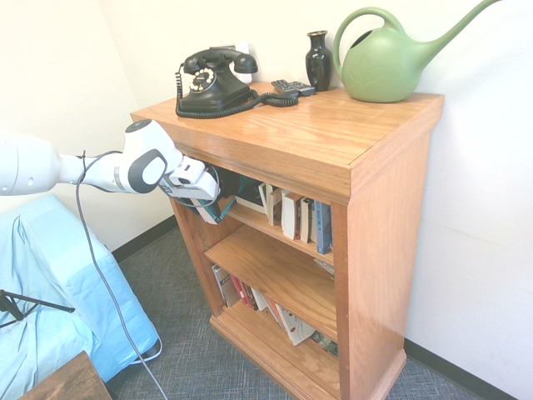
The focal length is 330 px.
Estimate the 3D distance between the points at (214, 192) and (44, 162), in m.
0.39
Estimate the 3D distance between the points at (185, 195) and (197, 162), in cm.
12.2
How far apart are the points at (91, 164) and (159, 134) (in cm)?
16.8
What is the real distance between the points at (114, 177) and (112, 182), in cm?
1.8
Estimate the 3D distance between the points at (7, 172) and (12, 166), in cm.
1.3
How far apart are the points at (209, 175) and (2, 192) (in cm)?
43.0
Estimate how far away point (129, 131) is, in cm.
74.6
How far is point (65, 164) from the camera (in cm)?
69.1
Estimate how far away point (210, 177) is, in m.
0.85
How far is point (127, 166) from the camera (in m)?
0.72
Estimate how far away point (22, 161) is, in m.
0.52
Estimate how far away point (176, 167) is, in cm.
82.5
